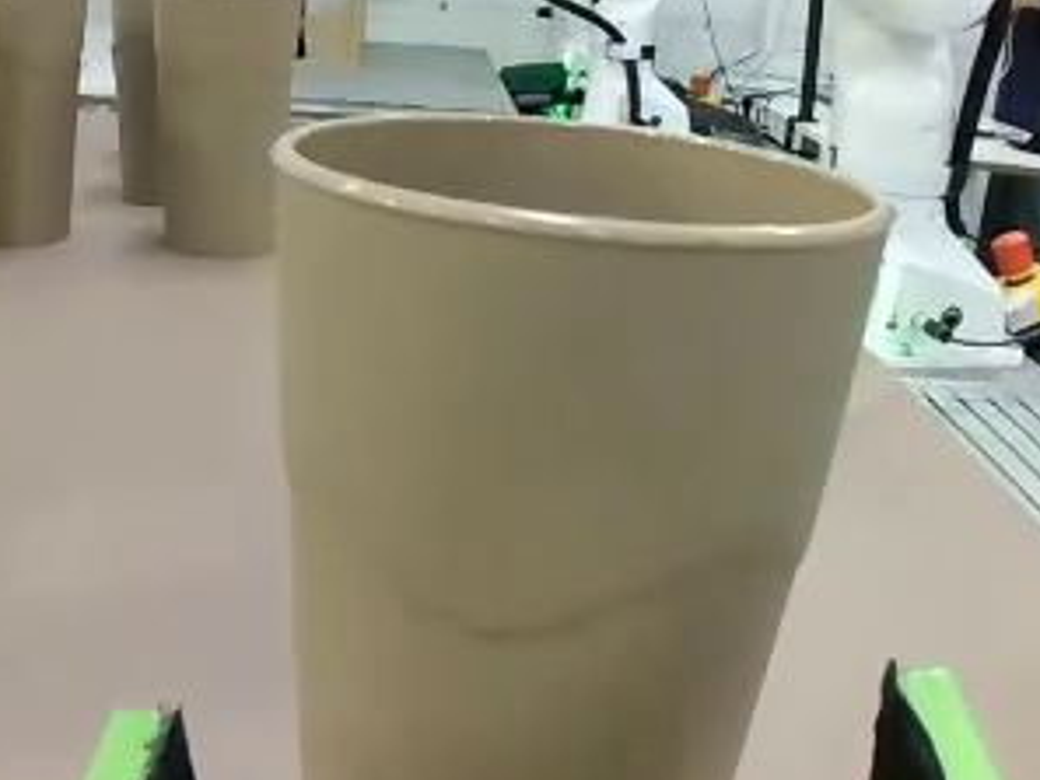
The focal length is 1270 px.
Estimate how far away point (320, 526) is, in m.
0.175
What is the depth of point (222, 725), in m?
0.305
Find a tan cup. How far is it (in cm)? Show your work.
Position in the image: (229, 36)
Edge pixels: (162, 117), (288, 117)
Size in pixels = 288 − 162 = 126 px
Real size ≈ 7.3 cm
Depth = focal length × real size ÷ size in pixels = 1270 × 7.3 ÷ 126 = 73.6 cm
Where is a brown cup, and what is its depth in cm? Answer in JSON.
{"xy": [40, 5], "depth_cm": 68.2}
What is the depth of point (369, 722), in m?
0.177
